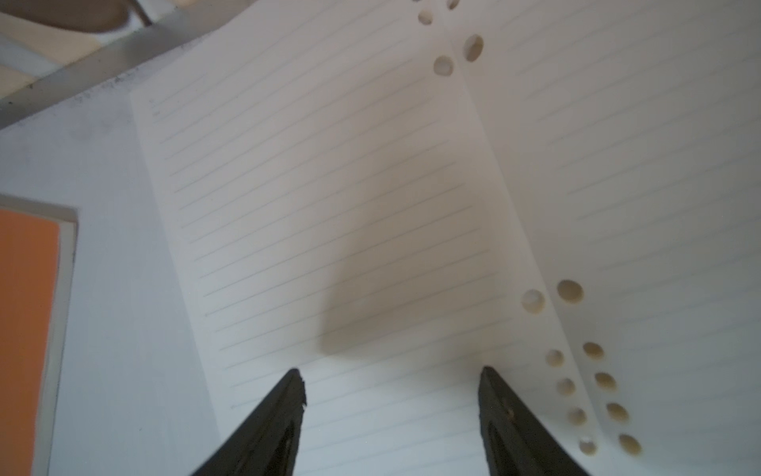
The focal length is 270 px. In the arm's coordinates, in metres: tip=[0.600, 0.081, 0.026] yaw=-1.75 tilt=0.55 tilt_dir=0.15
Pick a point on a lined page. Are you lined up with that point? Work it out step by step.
Lined page: at (352, 253)
Where the gripper would land: (389, 372)
Gap right in the image ≈ -0.015 m
Gap up in the image ≈ 0.044 m
Image right, in the arm's axes = (cos(yaw), sin(yaw)) = (cos(-1.75), sin(-1.75)) = (-0.178, -0.984)
Image up, in the arm's axes = (-sin(yaw), cos(yaw)) = (0.984, -0.178)
Move = gap right × image right + gap up × image up = -0.015 × (-0.178, -0.984) + 0.044 × (0.984, -0.178) = (0.046, 0.007) m
Goal = tip + move = (0.600, 0.081) + (0.046, 0.007) = (0.646, 0.088) m
Length of the move = √(0.046² + 0.007²) = 0.047 m
Lined up (within 0.02 m)? 0.047 ≥ 0.02, so no
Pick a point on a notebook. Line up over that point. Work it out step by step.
Notebook: at (453, 187)
Where the gripper would land: (389, 372)
Gap right in the image ≈ 0.024 m
Gap up in the image ≈ 0.068 m
Image right, in the arm's axes = (cos(yaw), sin(yaw)) = (cos(-1.75), sin(-1.75)) = (-0.178, -0.984)
Image up, in the arm's axes = (-sin(yaw), cos(yaw)) = (0.984, -0.178)
Move = gap right × image right + gap up × image up = 0.024 × (-0.178, -0.984) + 0.068 × (0.984, -0.178) = (0.063, -0.036) m
Goal = tip + move = (0.600, 0.081) + (0.063, -0.036) = (0.663, 0.045) m
Length of the move = √(0.063² + (-0.036)²) = 0.073 m
Lined up before moving (within 0.02 m)? 0.073 ≥ 0.02, so no
